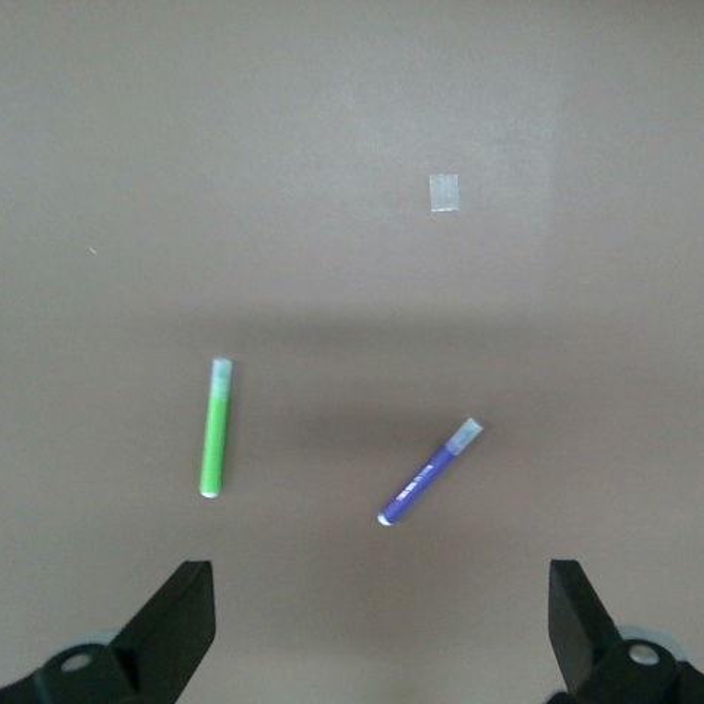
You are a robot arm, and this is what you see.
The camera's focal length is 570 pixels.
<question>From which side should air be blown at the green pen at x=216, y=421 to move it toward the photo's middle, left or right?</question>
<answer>Left.</answer>
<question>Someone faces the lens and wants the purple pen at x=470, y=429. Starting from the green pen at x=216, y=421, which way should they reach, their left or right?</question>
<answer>Left.</answer>
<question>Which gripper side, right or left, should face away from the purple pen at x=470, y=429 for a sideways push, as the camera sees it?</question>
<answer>Left.</answer>
